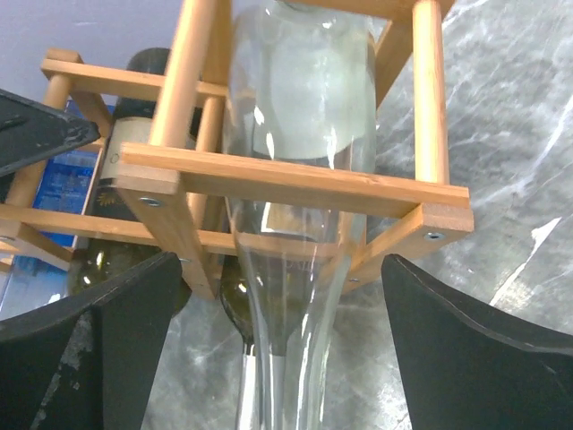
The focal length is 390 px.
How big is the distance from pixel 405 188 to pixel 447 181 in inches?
0.84

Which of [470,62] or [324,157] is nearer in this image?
[324,157]

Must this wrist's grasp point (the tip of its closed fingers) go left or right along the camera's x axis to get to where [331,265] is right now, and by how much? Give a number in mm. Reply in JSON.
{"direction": "right", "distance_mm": 25}

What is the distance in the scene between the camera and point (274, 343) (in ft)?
0.597

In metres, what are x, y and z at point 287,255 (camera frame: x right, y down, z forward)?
(0.001, 0.019, 0.182)

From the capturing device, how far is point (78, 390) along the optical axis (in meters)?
0.084

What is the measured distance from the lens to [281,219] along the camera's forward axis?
0.588ft

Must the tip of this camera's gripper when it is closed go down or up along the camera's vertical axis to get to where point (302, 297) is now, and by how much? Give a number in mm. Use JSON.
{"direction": "down", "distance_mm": 21}

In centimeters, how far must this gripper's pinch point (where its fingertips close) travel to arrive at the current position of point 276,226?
3.3

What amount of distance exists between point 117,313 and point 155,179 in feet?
0.153

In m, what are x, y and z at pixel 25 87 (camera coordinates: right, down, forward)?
(-0.346, -0.169, 0.515)

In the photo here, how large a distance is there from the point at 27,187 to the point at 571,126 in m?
0.365

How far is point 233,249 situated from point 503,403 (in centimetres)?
18.4

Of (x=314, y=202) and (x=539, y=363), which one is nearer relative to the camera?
(x=539, y=363)

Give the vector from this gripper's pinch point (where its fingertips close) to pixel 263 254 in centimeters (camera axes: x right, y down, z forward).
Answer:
(-0.8, 0.1, 3.4)

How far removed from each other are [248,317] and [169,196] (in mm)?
155

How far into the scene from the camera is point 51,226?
22.6cm

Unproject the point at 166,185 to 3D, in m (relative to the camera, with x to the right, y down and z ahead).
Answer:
(-0.040, -0.010, 0.130)

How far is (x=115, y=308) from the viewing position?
100mm

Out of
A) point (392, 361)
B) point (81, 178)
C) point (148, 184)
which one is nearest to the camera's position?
point (148, 184)

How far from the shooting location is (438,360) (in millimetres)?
91

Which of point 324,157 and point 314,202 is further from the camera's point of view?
point 324,157

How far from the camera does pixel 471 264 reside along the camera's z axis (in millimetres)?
284

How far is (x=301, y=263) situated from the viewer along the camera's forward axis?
0.183 metres

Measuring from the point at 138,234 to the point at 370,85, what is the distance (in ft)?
0.511

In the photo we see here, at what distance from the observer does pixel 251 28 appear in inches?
8.11

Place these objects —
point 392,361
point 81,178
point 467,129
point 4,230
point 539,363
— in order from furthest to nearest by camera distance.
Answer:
point 81,178
point 467,129
point 392,361
point 4,230
point 539,363
